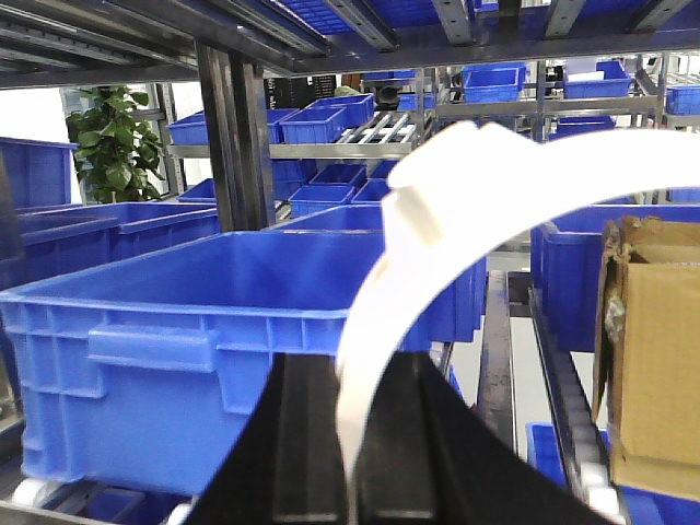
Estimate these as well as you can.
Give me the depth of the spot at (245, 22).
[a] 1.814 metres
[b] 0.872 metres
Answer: [b]
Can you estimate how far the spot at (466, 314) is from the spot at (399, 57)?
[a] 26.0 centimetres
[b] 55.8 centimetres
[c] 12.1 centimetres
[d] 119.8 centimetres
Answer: [b]
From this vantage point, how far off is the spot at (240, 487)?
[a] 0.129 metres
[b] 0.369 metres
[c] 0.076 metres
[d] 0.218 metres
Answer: [c]
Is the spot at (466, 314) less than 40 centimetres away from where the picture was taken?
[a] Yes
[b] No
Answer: [b]
